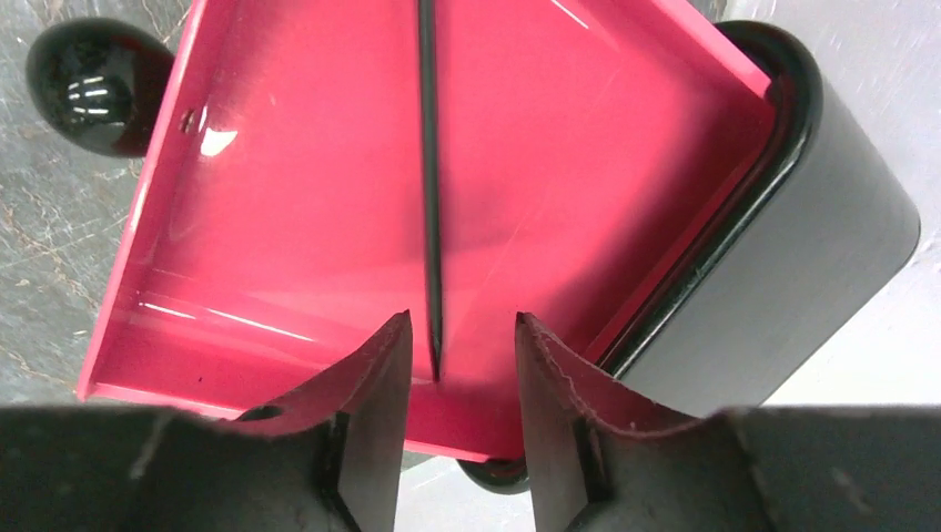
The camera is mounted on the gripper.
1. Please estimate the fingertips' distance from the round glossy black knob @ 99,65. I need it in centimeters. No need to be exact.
The gap is 11 centimeters.
